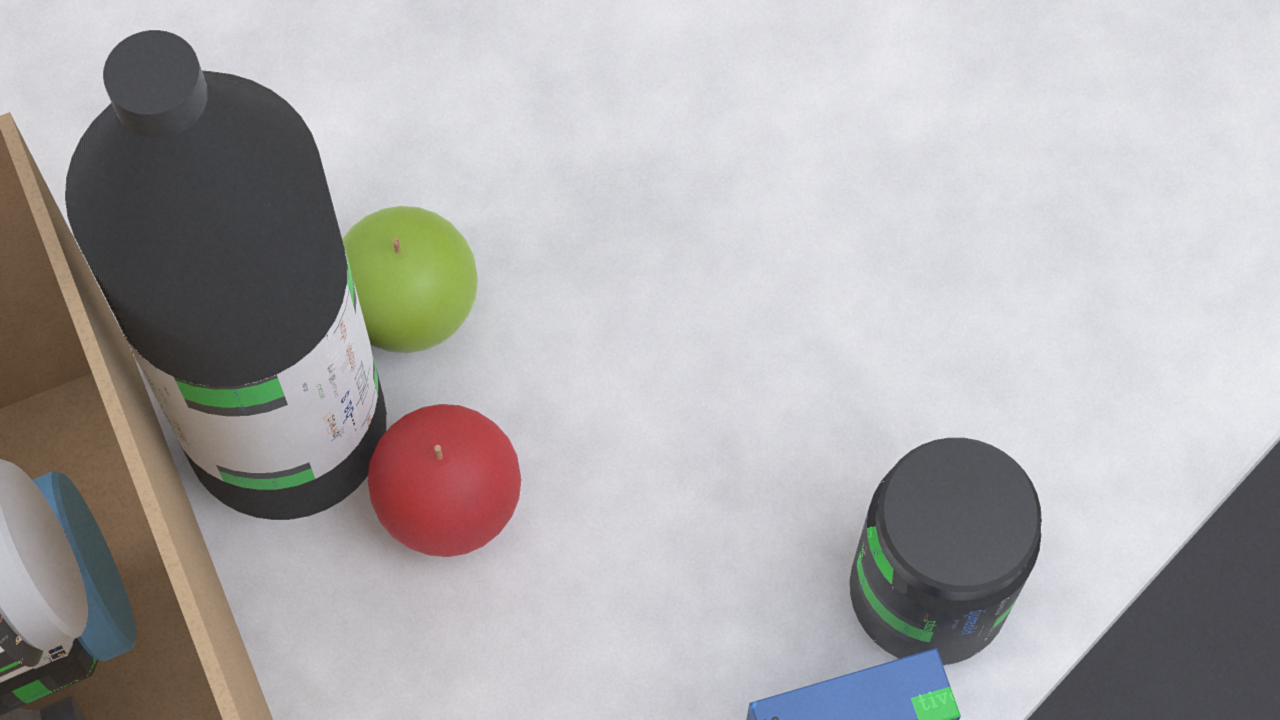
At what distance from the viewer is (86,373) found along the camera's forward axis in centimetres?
103.4

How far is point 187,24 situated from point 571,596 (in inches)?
12.97

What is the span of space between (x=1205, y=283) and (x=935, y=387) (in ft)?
0.43

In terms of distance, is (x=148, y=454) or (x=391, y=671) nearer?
(x=148, y=454)

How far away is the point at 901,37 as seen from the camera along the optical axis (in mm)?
1104

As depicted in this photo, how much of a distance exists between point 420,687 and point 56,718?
147 millimetres

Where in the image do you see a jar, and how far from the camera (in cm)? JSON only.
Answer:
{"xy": [945, 549], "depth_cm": 90.0}

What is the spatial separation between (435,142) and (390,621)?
22.5cm

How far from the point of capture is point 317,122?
108.6 cm

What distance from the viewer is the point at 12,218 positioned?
894 millimetres

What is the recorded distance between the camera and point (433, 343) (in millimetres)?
1017

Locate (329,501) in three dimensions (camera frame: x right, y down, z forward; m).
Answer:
(-0.132, 0.060, 1.010)

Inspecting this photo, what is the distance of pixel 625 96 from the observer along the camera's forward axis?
1.09 meters

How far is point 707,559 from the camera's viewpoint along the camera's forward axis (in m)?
1.01

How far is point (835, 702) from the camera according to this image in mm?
901

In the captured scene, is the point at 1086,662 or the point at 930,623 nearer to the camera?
the point at 930,623

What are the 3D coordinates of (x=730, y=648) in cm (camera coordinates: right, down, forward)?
(3.8, 12.0, 99.4)

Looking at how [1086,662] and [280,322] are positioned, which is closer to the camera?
[280,322]
